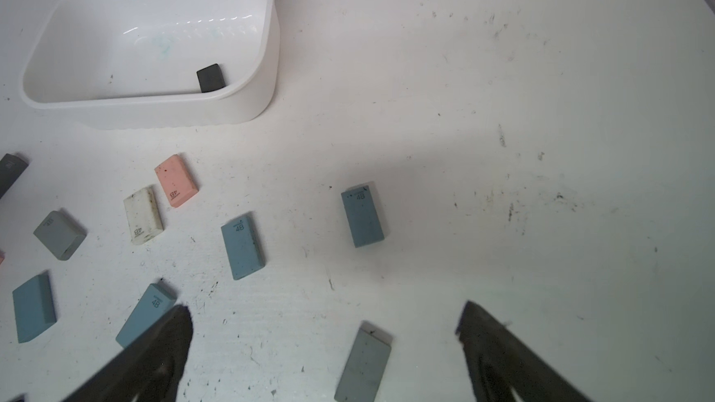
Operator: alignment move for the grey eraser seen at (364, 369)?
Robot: Right 2.8 cm, down 12.7 cm
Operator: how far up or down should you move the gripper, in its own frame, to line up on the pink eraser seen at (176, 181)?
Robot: Down 4.6 cm
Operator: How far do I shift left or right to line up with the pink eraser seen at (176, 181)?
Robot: Left 14.3 cm
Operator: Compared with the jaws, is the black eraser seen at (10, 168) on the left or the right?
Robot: Left
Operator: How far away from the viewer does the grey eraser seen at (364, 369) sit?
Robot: 19.9 cm
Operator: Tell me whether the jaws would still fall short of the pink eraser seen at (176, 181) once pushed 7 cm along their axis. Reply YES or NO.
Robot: YES
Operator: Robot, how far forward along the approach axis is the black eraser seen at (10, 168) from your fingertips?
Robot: 19.7 cm
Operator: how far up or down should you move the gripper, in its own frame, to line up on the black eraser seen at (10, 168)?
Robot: Down 5.1 cm
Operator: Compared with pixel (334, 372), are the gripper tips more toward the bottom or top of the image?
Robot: Top
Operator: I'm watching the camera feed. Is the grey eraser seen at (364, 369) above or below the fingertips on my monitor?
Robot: Below
